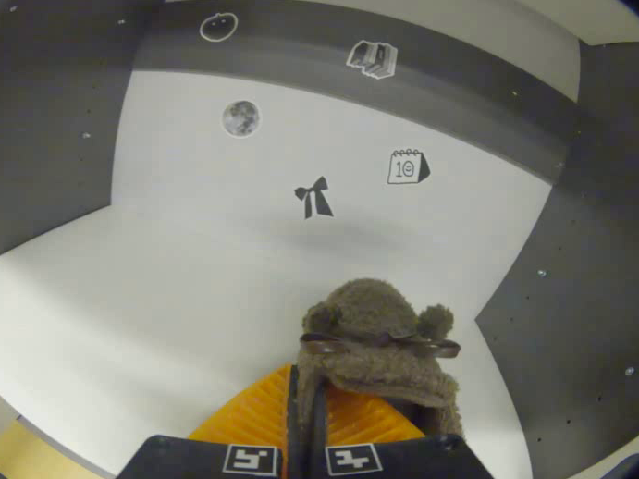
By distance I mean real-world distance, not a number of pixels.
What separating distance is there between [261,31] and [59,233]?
316mm

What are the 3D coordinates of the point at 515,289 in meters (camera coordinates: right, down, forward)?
(0.207, 0.057, 0.258)

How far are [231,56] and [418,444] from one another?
1.100 feet

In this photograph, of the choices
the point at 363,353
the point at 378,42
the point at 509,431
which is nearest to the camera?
the point at 363,353

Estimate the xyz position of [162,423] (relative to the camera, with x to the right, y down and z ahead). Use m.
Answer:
(-0.083, 0.112, 0.113)

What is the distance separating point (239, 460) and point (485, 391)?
0.246 meters

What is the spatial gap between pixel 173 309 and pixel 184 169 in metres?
0.170

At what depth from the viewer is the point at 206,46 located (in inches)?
8.76

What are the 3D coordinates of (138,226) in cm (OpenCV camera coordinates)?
(-21.0, -2.0, 29.9)

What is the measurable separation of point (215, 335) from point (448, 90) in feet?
1.004

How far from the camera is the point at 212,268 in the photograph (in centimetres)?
27.0

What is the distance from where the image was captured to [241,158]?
274 mm

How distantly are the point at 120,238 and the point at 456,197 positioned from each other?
0.349 m

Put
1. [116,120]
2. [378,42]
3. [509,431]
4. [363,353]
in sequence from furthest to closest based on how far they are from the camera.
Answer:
[116,120], [378,42], [509,431], [363,353]

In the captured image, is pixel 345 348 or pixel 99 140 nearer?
pixel 345 348

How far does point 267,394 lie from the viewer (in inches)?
4.16

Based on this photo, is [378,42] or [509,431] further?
[378,42]

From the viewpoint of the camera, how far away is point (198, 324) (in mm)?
200

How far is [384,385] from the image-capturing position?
0.101 metres

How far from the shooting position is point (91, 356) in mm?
132

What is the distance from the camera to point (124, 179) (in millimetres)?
298

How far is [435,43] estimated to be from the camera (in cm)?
20.2

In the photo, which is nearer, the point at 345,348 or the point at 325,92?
the point at 345,348
